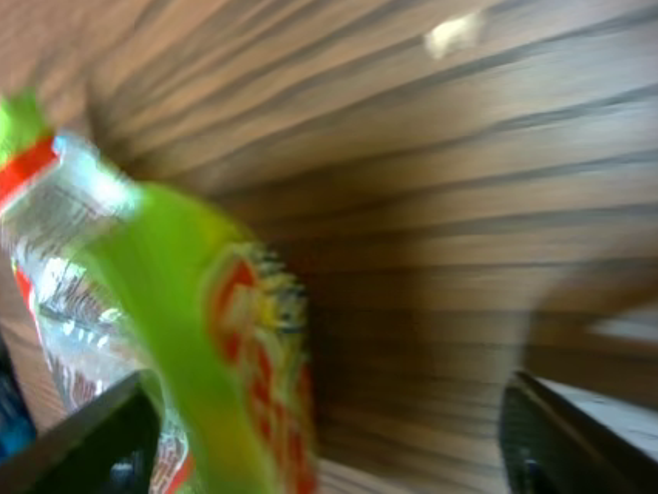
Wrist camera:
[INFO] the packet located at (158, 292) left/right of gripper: Left
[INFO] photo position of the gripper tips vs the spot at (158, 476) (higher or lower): Higher
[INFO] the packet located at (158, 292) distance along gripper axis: 0.008m
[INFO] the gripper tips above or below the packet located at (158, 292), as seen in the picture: Below
